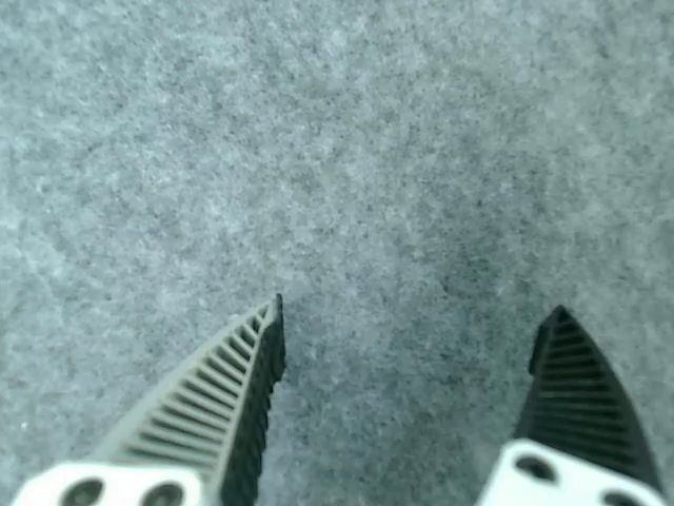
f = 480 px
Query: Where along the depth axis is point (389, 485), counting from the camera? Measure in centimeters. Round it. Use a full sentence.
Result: From the lens, point (389, 485) is about 15 cm away.
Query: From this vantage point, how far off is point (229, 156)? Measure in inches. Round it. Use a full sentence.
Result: From the viewpoint of this photo, point (229, 156) is 5 in away.
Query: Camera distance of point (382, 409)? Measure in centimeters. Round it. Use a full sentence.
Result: In this image, the depth of point (382, 409) is roughly 14 cm.
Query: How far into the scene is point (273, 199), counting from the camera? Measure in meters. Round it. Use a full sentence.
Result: Point (273, 199) has a depth from the camera of 0.14 m.
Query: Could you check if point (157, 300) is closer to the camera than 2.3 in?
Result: no
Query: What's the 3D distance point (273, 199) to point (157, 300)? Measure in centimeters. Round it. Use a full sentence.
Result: The direct distance between point (273, 199) and point (157, 300) works out to 4 cm.
